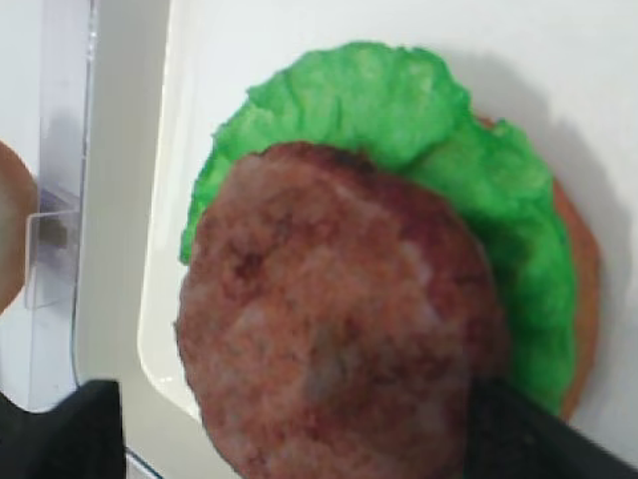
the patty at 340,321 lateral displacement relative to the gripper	right by 1.0 cm
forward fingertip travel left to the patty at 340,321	2.3 cm
